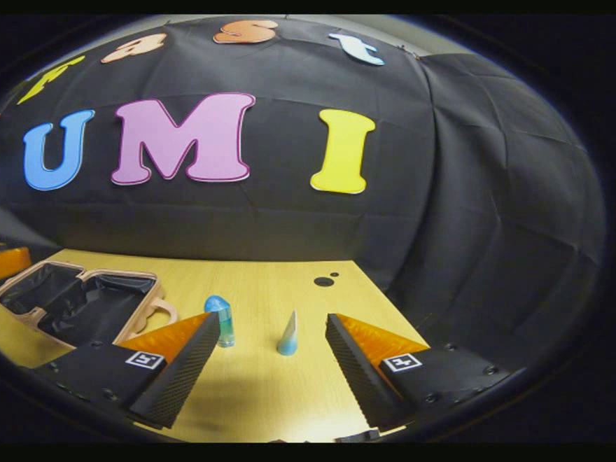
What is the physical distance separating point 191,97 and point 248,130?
0.617ft

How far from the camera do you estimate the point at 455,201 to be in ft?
2.131

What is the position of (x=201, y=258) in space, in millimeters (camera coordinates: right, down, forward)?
(-316, 95, 610)

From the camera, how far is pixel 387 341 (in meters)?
0.105

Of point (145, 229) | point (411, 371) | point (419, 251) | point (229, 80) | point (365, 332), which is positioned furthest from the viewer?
point (419, 251)

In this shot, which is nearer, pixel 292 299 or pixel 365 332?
pixel 365 332

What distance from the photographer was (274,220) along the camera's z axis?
0.601 meters

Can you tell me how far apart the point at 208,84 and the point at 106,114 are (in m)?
0.311

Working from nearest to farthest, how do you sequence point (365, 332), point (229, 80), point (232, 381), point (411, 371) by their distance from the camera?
point (411, 371), point (365, 332), point (232, 381), point (229, 80)

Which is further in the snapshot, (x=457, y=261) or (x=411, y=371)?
(x=457, y=261)

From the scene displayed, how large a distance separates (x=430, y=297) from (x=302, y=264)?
513mm

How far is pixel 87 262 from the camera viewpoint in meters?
0.458

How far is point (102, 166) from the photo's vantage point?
1.291 feet

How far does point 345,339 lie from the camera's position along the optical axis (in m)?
0.113

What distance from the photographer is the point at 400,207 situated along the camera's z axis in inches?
27.45

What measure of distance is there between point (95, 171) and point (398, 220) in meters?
0.967

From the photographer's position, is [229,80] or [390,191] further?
[390,191]

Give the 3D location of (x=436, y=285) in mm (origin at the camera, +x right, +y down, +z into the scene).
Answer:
(480, 217, 699)

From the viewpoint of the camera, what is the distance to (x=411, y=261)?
78.1cm

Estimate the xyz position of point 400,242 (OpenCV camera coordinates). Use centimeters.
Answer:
(33.8, 4.5, 75.9)

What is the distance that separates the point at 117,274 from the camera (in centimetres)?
37.7

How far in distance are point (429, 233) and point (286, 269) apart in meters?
0.525

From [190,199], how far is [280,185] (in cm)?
24.0
